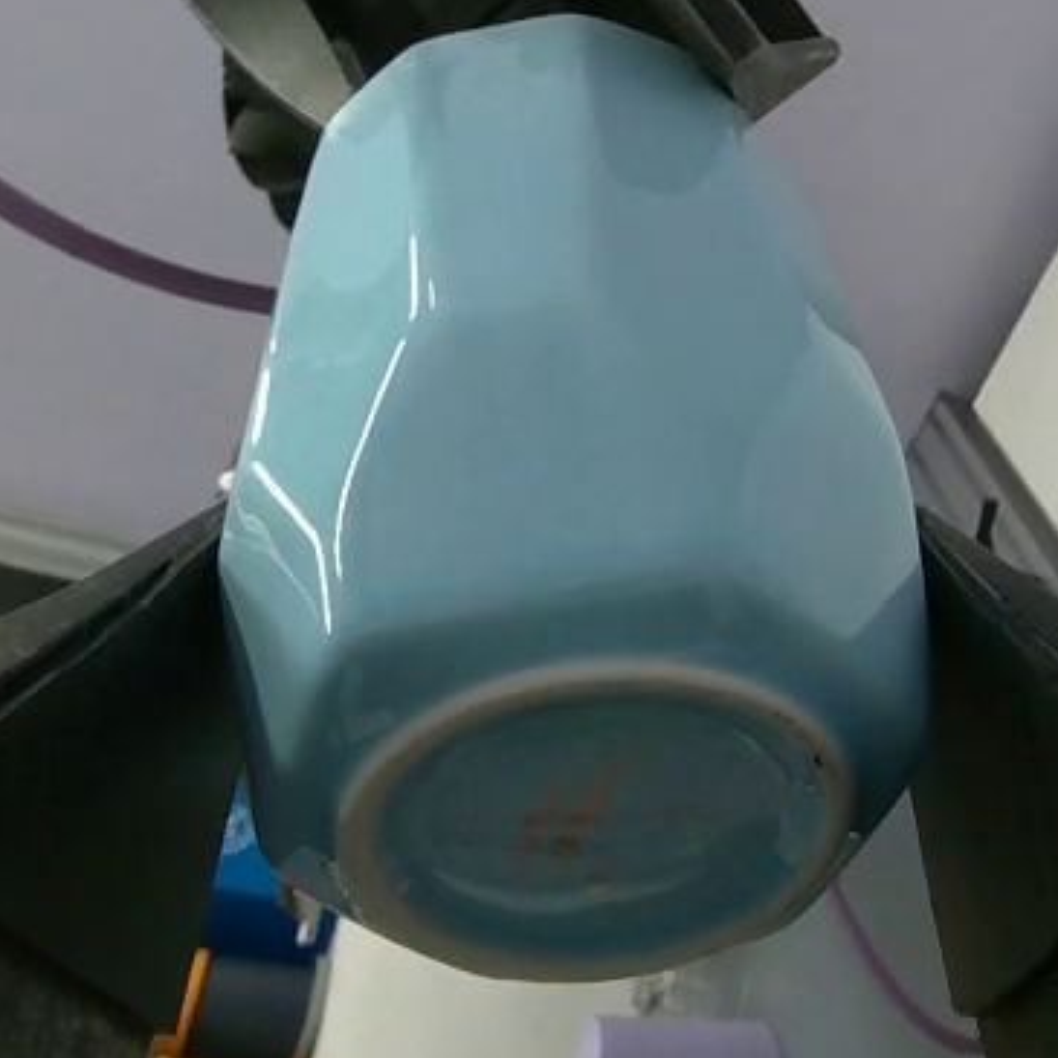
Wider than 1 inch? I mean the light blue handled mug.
Yes.
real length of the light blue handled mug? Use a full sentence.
The true length of the light blue handled mug, not its pixel size, is 4.5 inches.
